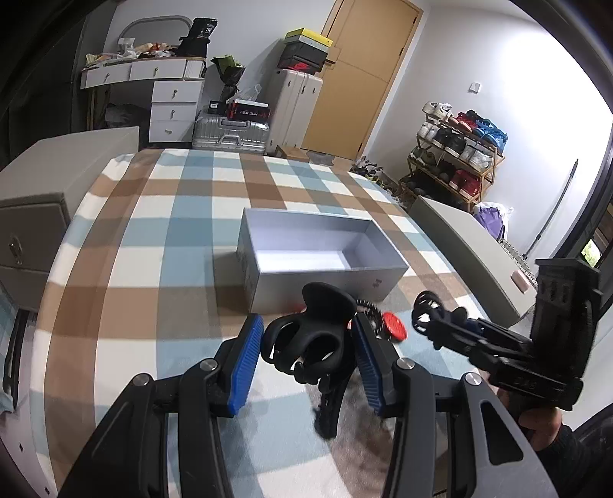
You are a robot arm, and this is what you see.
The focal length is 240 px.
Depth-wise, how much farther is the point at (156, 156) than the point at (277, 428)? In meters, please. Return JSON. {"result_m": 0.245}
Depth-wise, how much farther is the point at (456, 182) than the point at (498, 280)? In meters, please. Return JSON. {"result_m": 0.875}
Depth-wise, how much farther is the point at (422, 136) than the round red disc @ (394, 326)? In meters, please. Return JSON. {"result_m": 1.125}
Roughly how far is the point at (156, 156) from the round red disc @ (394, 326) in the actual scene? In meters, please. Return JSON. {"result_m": 0.544}
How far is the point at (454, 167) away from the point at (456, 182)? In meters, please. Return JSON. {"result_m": 0.161}
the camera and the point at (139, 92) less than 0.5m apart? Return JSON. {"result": false}
